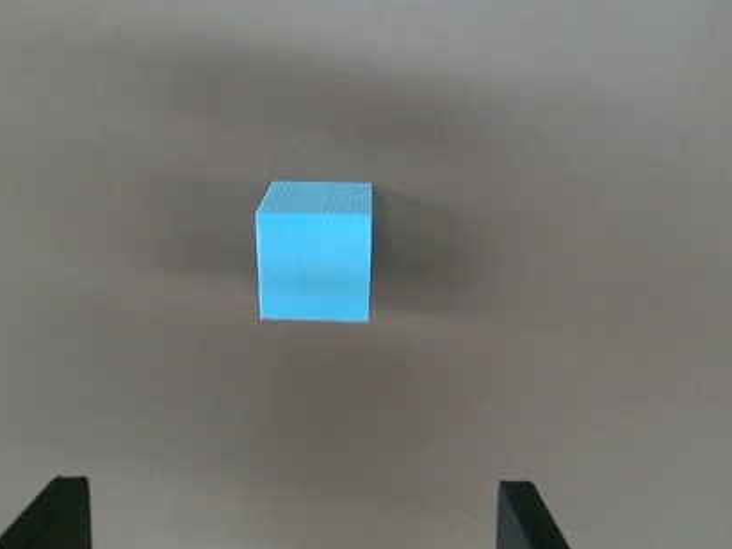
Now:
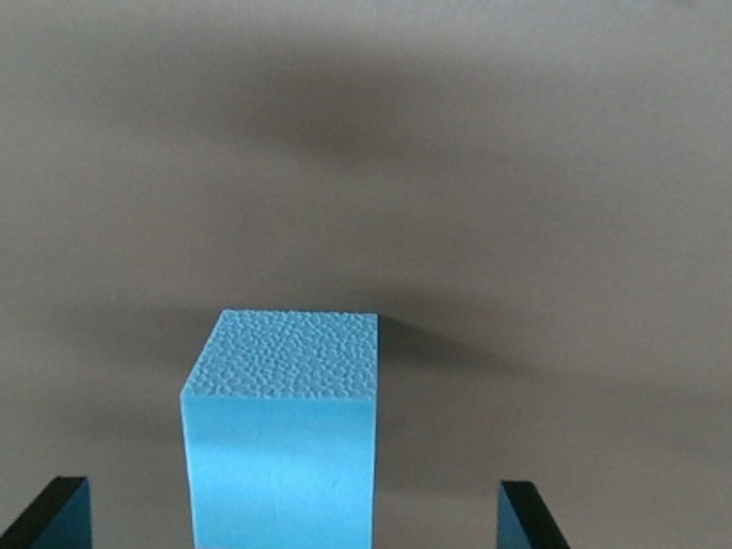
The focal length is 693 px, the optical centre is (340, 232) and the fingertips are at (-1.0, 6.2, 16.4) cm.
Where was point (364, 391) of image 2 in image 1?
[364, 212]
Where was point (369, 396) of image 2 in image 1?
[367, 215]
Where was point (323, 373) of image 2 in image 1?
[339, 205]
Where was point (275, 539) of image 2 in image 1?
[309, 306]
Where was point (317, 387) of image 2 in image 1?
[336, 210]
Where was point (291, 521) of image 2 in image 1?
[320, 293]
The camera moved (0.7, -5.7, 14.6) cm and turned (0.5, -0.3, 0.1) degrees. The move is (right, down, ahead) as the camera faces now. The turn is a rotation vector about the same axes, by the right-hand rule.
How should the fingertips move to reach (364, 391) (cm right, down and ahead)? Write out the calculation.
In image 1: (364, 212)
Lens distortion: small
With the camera's turn undone = (364, 212) rotated by (-0.5, 0.3, -0.1) degrees = (368, 218)
Parallax in y = 218 − 391 = -173 px
Pixels from centre = 218 − 232 = -14 px
Depth = (focal length × move down − pixels from centre × move ahead) / parallax = (693 × (-5.7) − (-14) × 14.6) / (-173) = (-3950.1 − (-204.4)) / (-173) = -3745.7 / (-173) = 21.7 cm
Right of the camera = (x − centre x) × depth / focal length = (364 − 340) × 21.7 / 693 = 0.8 cm
Down from the camera = (y − centre y) × depth / focal length = (391 − 232) × 21.7 / 693 = 5.0 cm
Offset = (right, down, depth) − fingertips = (0.8, 5.0, 21.7) − (-1.0, 6.2, 16.4) = (1.8, -1.2, 5.3) cm
Between the fingers? no
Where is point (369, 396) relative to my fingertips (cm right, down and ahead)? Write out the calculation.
In image 1: (367, 215)
Lens distortion: small
With the camera's turn undone = (367, 215) rotated by (-0.5, 0.3, -0.1) degrees = (371, 221)
Parallax in y = 221 − 396 = -175 px
Pixels from centre = 221 − 232 = -11 px
Depth = (focal length × move down − pixels from centre × move ahead) / parallax = (693 × (-5.7) − (-11) × 14.6) / (-175) = (-3950.1 − (-160.6)) / (-175) = -3789.5 / (-175) = 21.7 cm
Right of the camera = (x − centre x) × depth / focal length = (369 − 340) × 21.7 / 693 = 0.9 cm
Down from the camera = (y − centre y) × depth / focal length = (396 − 232) × 21.7 / 693 = 5.1 cm
Offset = (right, down, depth) − fingertips = (0.9, 5.1, 21.7) − (-1.0, 6.2, 16.4) = (1.9, -1.1, 5.3) cm
Between the fingers? no
